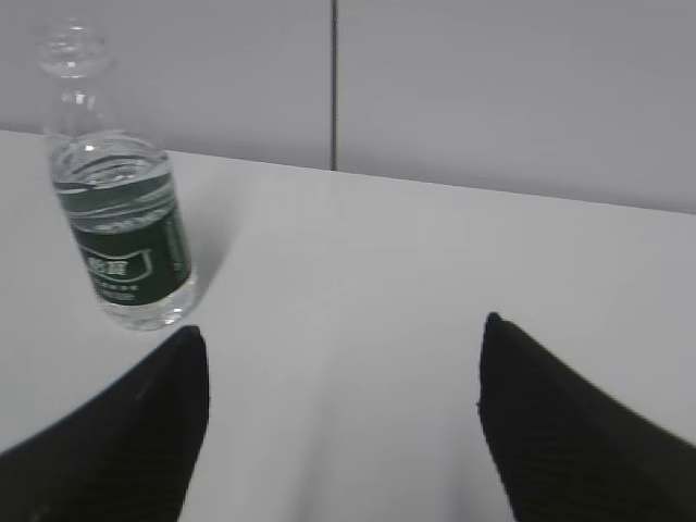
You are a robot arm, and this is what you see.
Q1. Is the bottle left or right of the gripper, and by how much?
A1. Left: 11.3 cm

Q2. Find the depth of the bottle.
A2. 26.8 cm

